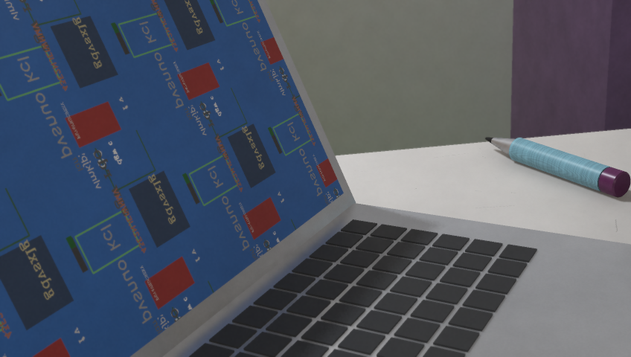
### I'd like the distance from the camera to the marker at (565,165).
About 0.586 meters.

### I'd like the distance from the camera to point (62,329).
About 0.352 meters.

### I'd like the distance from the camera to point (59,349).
About 0.348 meters.

